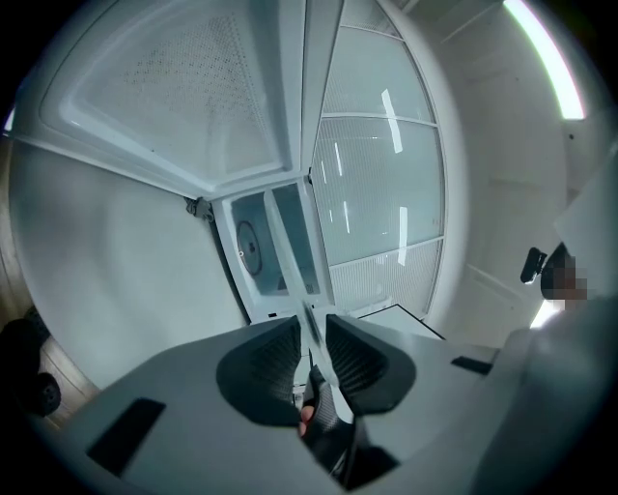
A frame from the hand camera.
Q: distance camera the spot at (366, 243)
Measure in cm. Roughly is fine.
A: 112 cm
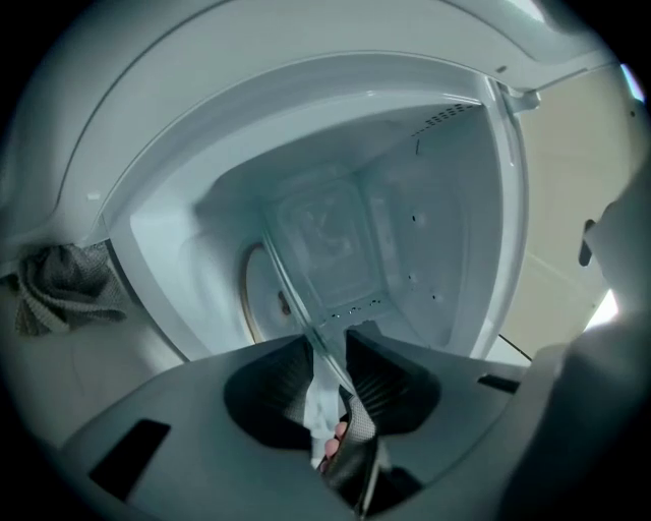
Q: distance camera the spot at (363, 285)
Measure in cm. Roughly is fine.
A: 30 cm
